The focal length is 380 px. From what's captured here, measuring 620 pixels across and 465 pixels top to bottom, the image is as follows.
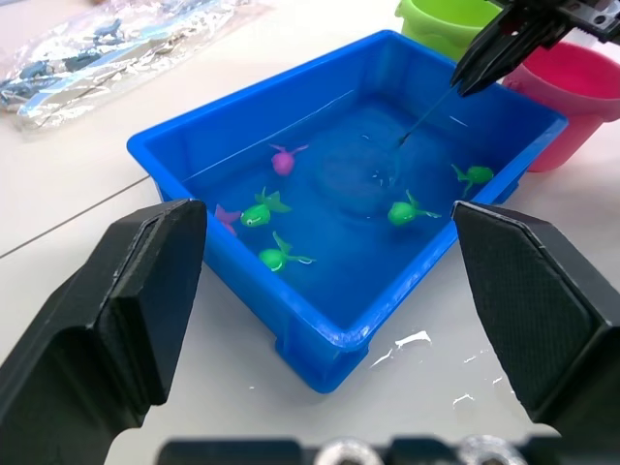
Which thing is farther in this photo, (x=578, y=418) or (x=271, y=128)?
(x=271, y=128)

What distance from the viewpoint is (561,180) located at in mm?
369

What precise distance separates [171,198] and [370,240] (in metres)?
0.141

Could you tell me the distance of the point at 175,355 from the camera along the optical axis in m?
0.074

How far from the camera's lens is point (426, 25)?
36.0cm

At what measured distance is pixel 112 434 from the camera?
0.064 m

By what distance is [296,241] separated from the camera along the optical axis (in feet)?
0.899

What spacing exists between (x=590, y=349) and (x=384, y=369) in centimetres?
18.9

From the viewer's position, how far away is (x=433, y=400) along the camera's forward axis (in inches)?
8.77

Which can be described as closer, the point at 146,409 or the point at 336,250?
the point at 146,409

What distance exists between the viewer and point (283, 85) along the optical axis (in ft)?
0.966

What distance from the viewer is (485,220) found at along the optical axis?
0.084m

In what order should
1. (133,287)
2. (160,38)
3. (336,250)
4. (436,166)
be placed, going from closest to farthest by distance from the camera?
1. (133,287)
2. (336,250)
3. (436,166)
4. (160,38)

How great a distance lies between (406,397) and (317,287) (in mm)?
86

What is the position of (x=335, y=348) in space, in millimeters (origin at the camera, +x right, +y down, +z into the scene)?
(12, 54, 175)

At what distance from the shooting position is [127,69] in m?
0.416

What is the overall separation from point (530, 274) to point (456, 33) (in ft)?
1.169

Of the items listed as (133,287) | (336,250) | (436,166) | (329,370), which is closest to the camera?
(133,287)

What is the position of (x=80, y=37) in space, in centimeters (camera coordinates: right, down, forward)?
(-25.6, -21.8, 42.0)

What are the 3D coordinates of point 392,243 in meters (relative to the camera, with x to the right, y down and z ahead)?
(0.062, 0.009, 0.280)

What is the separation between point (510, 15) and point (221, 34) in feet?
1.252

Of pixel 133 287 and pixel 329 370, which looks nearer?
pixel 133 287

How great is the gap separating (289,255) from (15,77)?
348 millimetres
